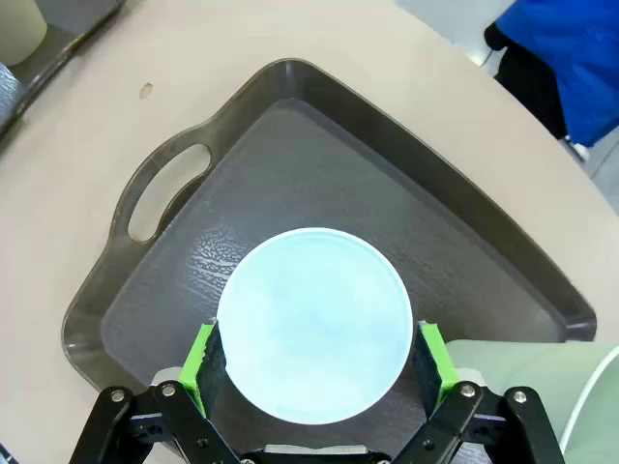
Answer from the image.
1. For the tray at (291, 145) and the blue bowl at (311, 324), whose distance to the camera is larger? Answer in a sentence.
Between the blue bowl at (311, 324) and the tray at (291, 145), the one that lies farther from the camera is the tray.
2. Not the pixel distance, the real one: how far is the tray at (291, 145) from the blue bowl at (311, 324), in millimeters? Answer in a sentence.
The actual distance between the tray at (291, 145) and the blue bowl at (311, 324) is close to 141 millimetres.
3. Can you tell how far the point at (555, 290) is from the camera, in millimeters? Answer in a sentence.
Seen from the camera, the point at (555, 290) lies at a depth of 266 millimetres.
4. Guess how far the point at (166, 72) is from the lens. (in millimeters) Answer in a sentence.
The range from the camera to the point at (166, 72) is 264 millimetres.
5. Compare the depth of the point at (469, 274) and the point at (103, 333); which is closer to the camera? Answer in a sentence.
Between the point at (469, 274) and the point at (103, 333), the one closer to the camera is the point at (103, 333).
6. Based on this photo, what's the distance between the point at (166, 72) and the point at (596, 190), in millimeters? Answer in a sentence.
The distance separating the point at (166, 72) and the point at (596, 190) is roughly 470 millimetres.
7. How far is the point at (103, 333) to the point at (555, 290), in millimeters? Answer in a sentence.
The straight-line distance between the point at (103, 333) and the point at (555, 290) is 380 millimetres.
